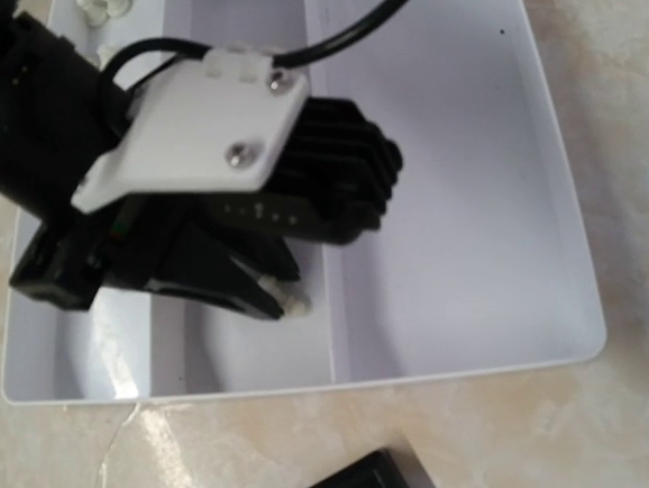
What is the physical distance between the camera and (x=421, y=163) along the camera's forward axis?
0.268m

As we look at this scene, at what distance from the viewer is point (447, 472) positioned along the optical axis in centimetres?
22.7

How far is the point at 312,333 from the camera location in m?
0.257

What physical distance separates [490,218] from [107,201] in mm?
165

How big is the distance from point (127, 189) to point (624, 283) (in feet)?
0.664

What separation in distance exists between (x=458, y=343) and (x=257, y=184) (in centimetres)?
14.0

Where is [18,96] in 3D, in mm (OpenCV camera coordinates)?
(-93, -45, 158)

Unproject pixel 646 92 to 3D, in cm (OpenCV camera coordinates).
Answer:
(15.6, -7.3, 25.1)

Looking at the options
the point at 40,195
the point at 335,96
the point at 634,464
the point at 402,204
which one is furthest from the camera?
the point at 335,96

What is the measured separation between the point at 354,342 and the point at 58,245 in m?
0.131

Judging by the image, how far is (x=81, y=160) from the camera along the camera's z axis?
0.572 ft

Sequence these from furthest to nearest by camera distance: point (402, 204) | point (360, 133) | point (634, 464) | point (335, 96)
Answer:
1. point (335, 96)
2. point (402, 204)
3. point (634, 464)
4. point (360, 133)

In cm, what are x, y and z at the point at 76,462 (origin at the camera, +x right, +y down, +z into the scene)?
(-12.6, 11.2, 26.9)

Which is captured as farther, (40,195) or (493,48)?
(493,48)

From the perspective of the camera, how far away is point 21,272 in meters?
0.200

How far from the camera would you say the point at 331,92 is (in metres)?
0.291

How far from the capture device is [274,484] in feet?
0.797

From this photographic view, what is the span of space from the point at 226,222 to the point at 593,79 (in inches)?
8.05

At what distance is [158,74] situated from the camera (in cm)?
17.3

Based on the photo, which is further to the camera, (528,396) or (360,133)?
(528,396)

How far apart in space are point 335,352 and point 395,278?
0.043m

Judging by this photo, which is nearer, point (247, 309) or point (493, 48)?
point (247, 309)

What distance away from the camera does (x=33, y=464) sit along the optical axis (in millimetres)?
274
